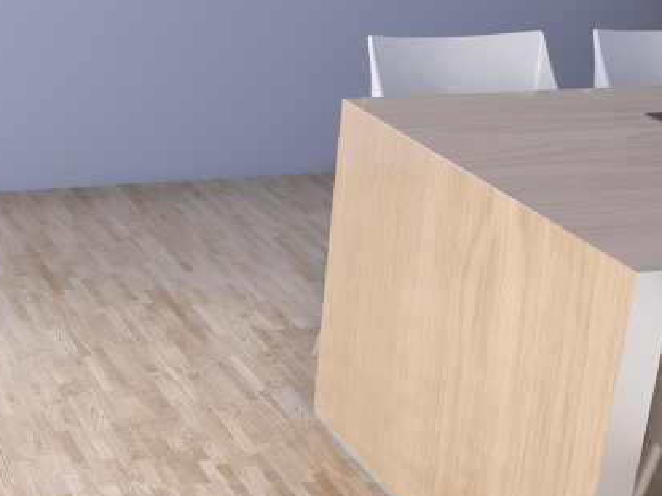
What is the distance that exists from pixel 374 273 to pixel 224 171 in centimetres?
201

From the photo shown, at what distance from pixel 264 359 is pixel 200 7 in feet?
5.08

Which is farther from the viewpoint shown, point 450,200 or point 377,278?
point 377,278

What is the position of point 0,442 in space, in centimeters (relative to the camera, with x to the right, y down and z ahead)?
(-69, 41, 291)

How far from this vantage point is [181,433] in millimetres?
3027

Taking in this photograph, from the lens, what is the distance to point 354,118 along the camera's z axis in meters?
2.89

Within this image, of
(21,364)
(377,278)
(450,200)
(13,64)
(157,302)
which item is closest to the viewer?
(450,200)

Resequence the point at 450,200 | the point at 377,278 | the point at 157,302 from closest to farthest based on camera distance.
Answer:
the point at 450,200 < the point at 377,278 < the point at 157,302

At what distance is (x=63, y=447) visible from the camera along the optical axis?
9.56 ft

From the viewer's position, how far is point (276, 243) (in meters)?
4.22

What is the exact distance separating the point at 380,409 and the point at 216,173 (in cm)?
205

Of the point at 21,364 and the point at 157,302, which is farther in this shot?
the point at 157,302

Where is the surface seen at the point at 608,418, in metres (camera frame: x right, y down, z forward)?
(0.41, 0.26, 2.17)

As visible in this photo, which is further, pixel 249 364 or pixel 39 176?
pixel 39 176

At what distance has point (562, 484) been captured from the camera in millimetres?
2289

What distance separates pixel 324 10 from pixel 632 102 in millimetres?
1849

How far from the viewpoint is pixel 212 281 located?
3887 millimetres

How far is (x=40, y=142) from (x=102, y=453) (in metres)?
1.81

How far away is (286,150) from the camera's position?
191 inches

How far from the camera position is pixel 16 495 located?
271cm

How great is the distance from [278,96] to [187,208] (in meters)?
0.56

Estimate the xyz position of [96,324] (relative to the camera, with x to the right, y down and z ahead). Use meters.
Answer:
(-0.59, 0.19, 3.54)

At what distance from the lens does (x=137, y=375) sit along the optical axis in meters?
3.28
